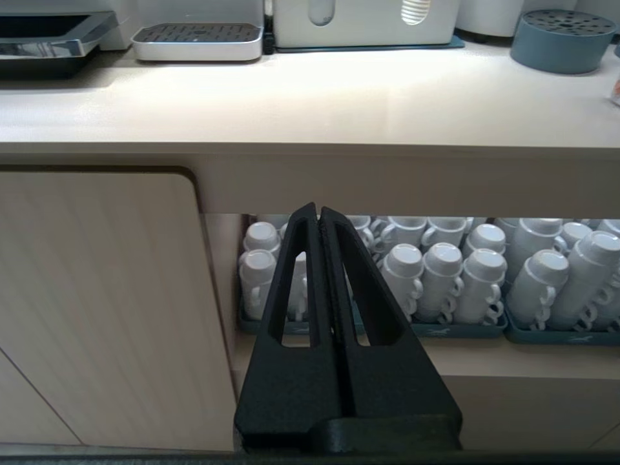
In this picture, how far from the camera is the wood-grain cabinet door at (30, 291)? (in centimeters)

roughly 60.5 cm

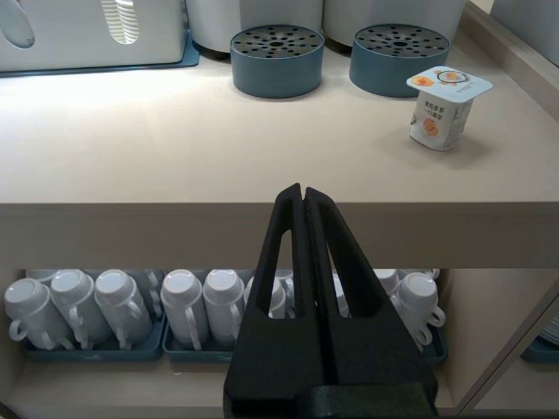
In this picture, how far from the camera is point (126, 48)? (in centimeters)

roughly 55.0 cm

